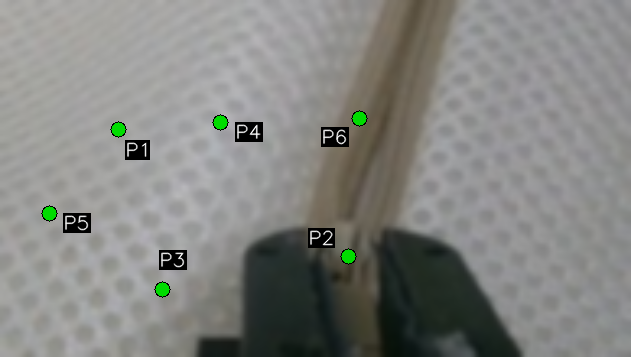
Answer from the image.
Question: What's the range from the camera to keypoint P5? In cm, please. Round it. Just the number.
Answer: 12

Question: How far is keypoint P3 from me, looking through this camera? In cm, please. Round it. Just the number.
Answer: 11

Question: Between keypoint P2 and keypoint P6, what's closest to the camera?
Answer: keypoint P2

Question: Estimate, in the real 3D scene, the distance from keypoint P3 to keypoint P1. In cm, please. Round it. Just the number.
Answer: 3

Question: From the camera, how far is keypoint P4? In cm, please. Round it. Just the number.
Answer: 13

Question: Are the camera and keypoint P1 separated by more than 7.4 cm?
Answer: Yes.

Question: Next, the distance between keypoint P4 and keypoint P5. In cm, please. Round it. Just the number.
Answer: 3

